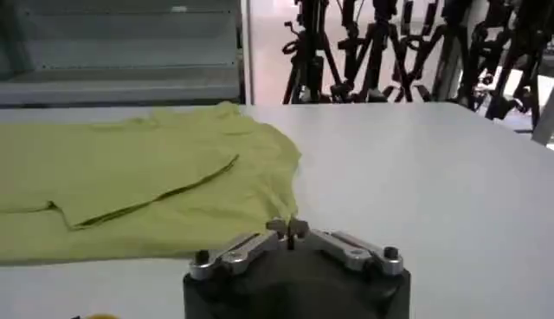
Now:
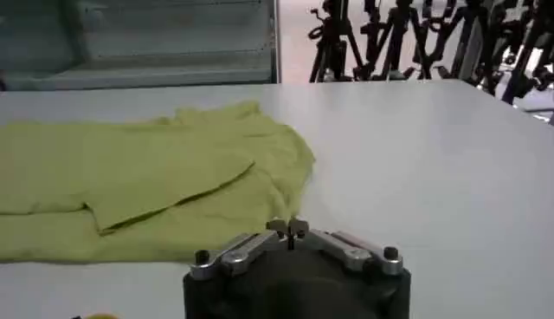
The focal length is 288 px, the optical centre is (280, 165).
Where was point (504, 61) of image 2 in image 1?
[481, 82]
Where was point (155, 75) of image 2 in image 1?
[105, 91]
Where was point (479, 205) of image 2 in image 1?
out of view
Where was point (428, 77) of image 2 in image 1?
[409, 97]
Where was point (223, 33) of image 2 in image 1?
[189, 45]
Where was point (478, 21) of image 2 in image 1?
[457, 40]
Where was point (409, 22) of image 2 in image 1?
[388, 38]
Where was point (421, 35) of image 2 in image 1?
[400, 52]
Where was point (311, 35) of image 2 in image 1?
[284, 51]
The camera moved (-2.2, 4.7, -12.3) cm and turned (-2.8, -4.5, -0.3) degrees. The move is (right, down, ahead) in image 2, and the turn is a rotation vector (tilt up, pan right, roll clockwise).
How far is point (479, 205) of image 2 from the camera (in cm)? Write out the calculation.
Same point in image 1: out of view, so can't triangulate
Estimated depth ≈ 27.4 cm
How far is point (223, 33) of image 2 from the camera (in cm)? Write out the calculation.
Same point in image 1: (189, 45)
Lens distortion: small
Corrected for the turn = (189, 45) rotated by (2.8, 4.5, 0.3) degrees = (212, 31)
Disparity in x = 212 − 223 = -11 px
Pixels from centre = 212 − 280 = -68 px
Depth = (focal length × move right − pixels from centre × move ahead) / disparity = (288 × (-2.2) − (-68) × (-12.3)) / (-11) = (-633.6 − 836.4) / (-11) = -1470 / (-11) = 133.6 cm
